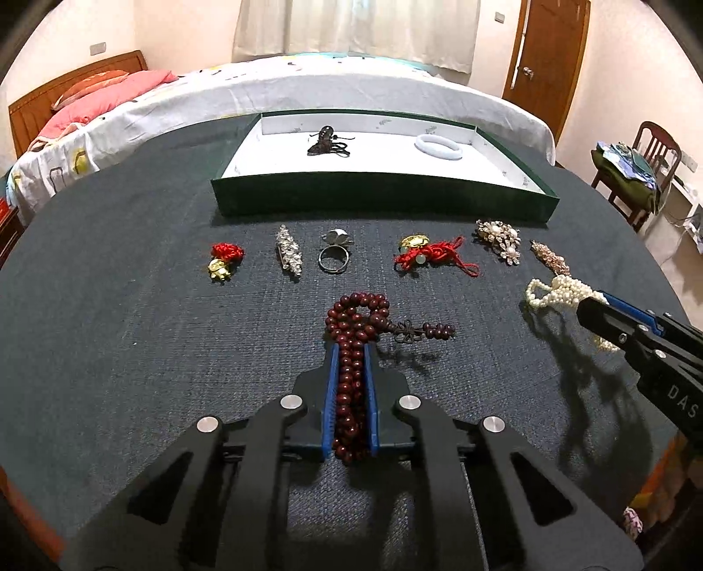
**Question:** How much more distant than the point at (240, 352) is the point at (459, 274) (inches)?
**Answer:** Close to 1.8 in.

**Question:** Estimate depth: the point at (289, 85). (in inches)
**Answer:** The point at (289, 85) sits about 17.8 in away.

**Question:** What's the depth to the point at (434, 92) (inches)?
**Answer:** It's about 18.5 in away.

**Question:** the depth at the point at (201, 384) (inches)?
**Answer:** Looks like 4.4 in.

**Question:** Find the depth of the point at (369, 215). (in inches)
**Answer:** 8.2 in from the camera.

